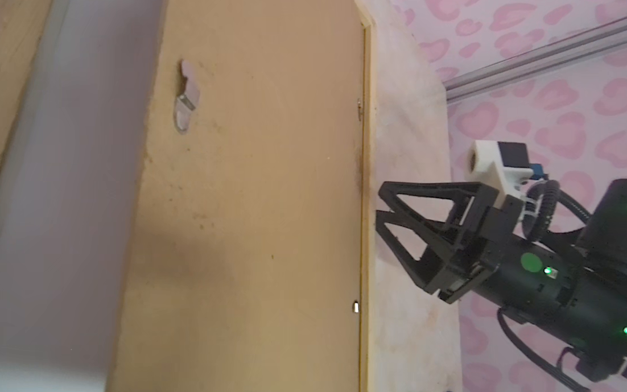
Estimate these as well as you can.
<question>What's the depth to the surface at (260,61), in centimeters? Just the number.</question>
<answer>17.1</answer>
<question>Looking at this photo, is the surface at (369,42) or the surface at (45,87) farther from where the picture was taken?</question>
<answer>surface at (369,42)</answer>
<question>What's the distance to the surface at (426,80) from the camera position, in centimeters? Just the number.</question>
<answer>71.1</answer>
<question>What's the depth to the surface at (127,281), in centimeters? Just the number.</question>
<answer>7.7</answer>
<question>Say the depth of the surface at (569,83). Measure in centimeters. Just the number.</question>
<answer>74.5</answer>
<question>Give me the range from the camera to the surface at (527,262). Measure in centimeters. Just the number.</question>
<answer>33.1</answer>
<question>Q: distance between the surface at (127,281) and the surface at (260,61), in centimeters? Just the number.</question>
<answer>12.0</answer>
